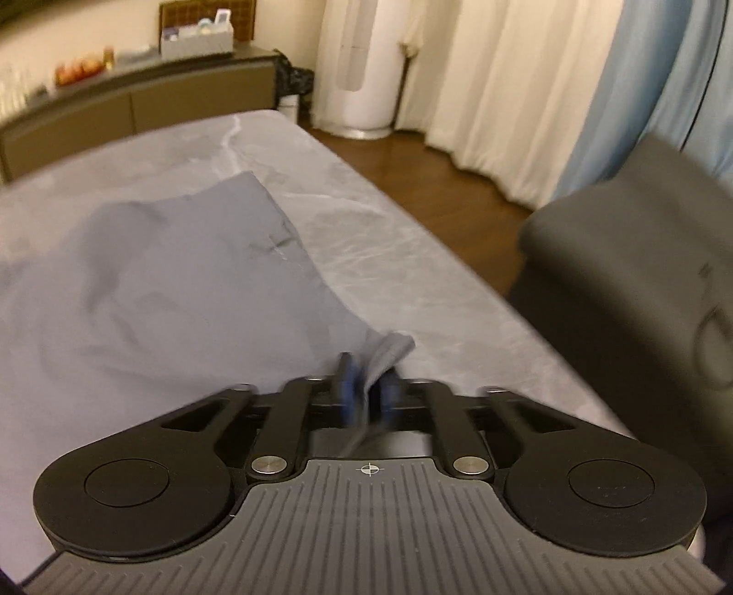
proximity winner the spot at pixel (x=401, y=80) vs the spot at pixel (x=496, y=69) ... spot at pixel (x=496, y=69)
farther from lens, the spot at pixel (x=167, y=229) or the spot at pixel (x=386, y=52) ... spot at pixel (x=386, y=52)
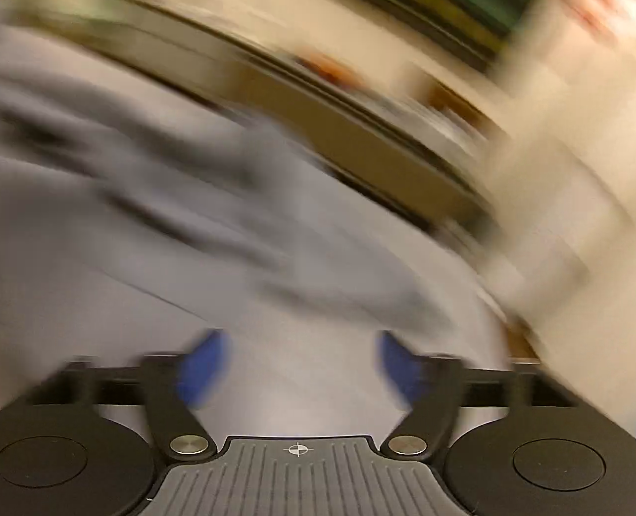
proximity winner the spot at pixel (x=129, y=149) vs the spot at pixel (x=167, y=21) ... spot at pixel (x=129, y=149)
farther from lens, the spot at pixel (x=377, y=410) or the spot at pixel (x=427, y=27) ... spot at pixel (x=427, y=27)
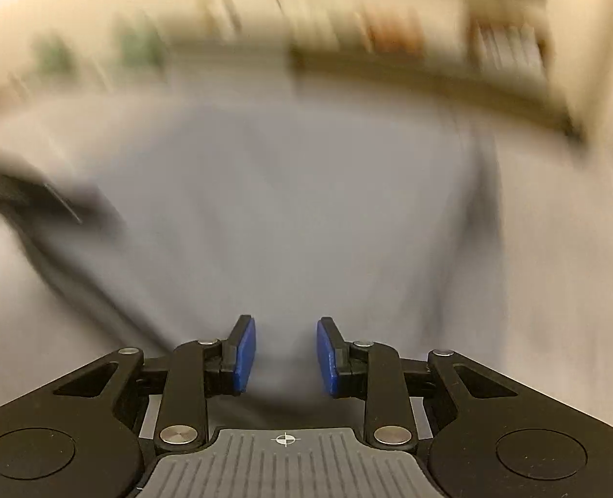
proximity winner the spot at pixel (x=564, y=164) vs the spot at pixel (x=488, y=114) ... spot at pixel (x=564, y=164)
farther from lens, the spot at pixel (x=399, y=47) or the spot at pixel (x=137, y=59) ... spot at pixel (x=137, y=59)
